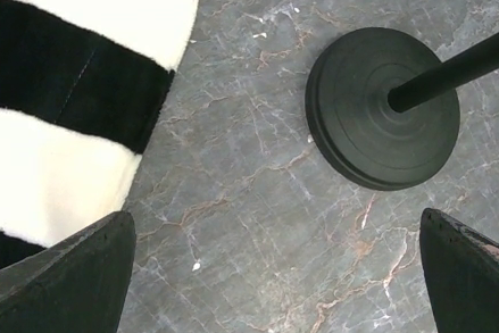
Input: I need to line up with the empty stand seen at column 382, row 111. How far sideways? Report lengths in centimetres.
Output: 6.8 centimetres right.
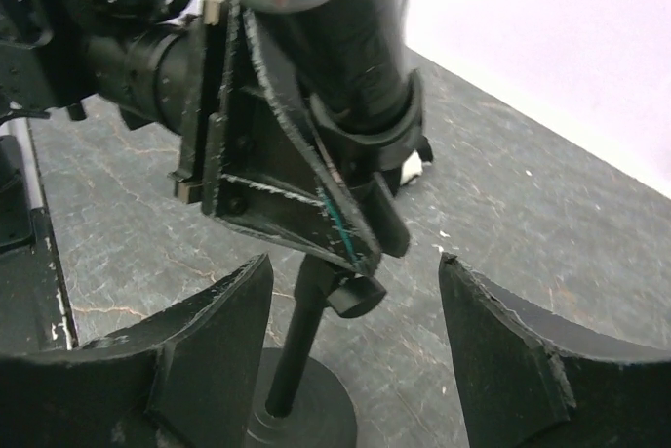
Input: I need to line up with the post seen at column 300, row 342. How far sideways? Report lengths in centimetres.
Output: 3.1 centimetres left.
